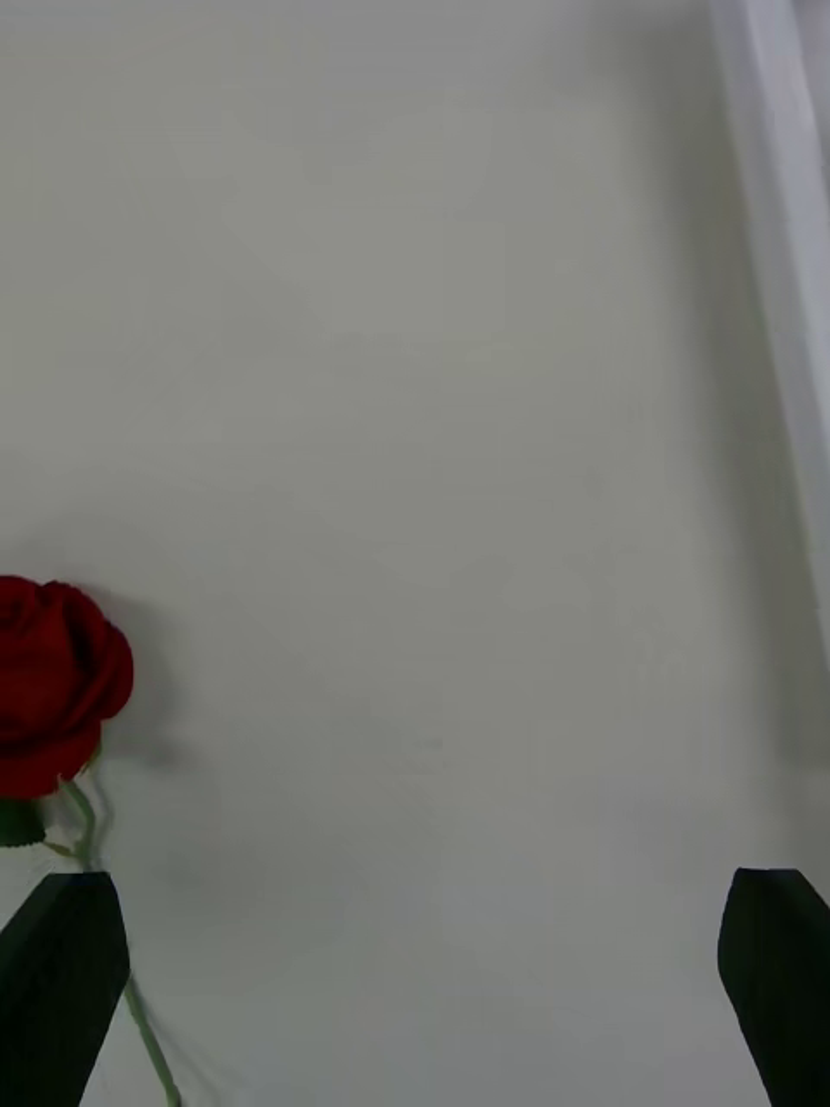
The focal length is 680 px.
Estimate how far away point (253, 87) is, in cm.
26.1
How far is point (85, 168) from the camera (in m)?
0.281
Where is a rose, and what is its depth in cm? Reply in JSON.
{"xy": [59, 663], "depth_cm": 27.7}
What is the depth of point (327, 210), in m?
0.265
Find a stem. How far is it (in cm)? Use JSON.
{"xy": [85, 848], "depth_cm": 34.6}
